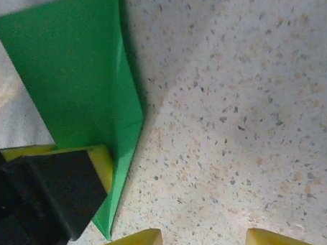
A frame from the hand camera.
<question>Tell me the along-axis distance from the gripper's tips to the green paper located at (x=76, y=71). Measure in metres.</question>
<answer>In the gripper's forward direction, the gap from the tips to the green paper located at (x=76, y=71) measures 0.139 metres.</answer>
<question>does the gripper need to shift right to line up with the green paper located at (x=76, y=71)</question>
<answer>Nope.</answer>
